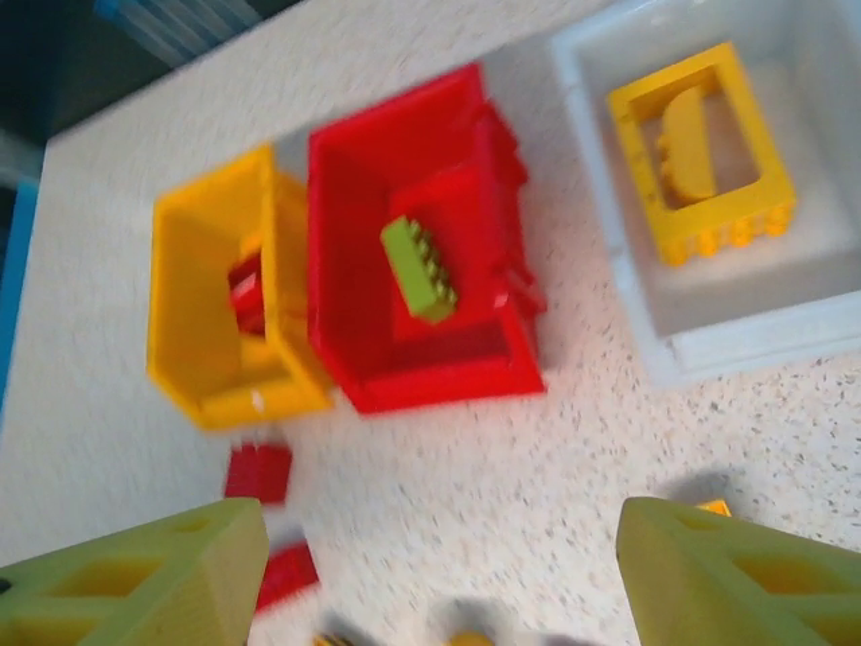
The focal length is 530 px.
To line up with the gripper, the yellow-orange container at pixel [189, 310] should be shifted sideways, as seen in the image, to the right.
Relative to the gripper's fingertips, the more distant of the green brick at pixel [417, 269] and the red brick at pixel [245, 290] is the red brick.
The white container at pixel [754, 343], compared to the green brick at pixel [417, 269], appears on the right side in the image.
